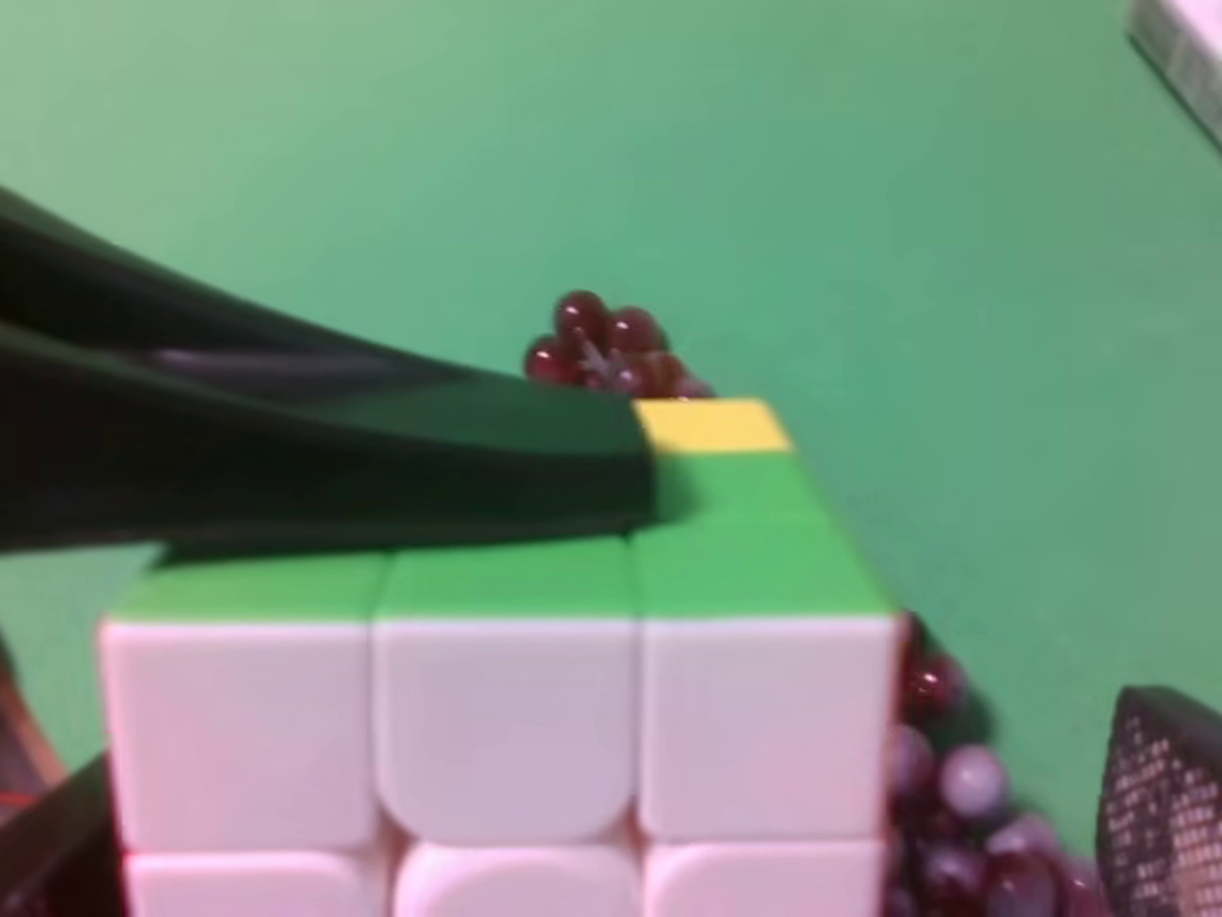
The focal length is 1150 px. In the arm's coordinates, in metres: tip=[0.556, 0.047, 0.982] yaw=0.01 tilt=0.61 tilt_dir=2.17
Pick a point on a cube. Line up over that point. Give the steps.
Cube: at (506, 738)
Going straight down, the gripper lands at: (651, 761)
Offset right in the picture ≈ 0.002 m
Offset up in the picture ≈ 0.007 m
Picture right, in the arm's axes = (cos(yaw), sin(yaw)) = (cos(0.01), sin(0.01)) = (1.000, 0.010)
Picture up, in the arm's axes = (-sin(yaw), cos(yaw)) = (-0.010, 1.000)
Move = offset right × picture right + offset up × picture up = 0.002 × (1.000, 0.010) + 0.007 × (-0.010, 1.000) = (0.002, 0.007) m
Goal = tip + move = (0.556, 0.047) + (0.002, 0.007) = (0.558, 0.054) m
Distance to move = √(0.002² + 0.007²) = 0.007 m
Lined up already (within 0.02 m)? 0.007 < 0.02, so yes
